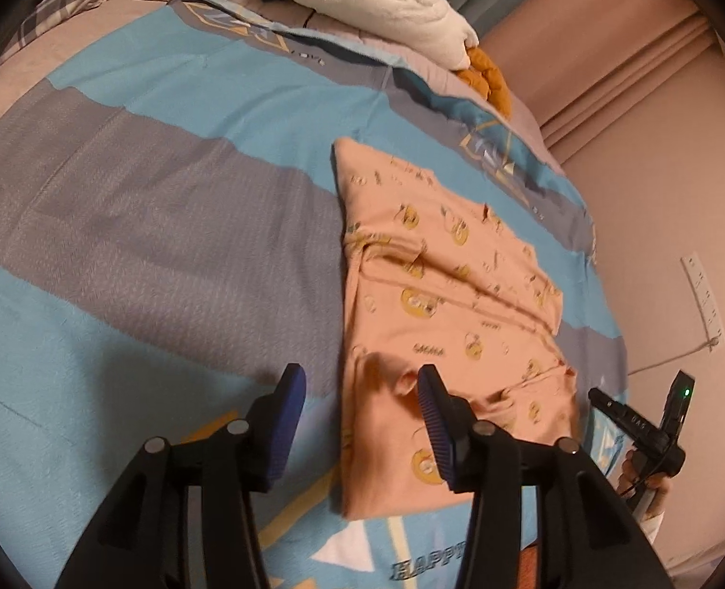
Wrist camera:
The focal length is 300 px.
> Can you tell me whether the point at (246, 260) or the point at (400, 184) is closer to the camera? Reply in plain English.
I'd say the point at (246, 260).
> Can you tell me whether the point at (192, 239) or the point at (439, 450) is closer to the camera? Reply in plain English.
I'd say the point at (439, 450).
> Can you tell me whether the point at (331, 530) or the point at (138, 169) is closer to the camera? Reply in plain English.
I'd say the point at (331, 530).
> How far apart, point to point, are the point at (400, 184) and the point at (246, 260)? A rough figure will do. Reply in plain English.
My estimate is 176 mm.
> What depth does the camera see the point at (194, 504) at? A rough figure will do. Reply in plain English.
94 mm.
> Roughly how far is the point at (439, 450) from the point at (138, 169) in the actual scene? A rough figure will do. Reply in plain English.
234 mm or so.
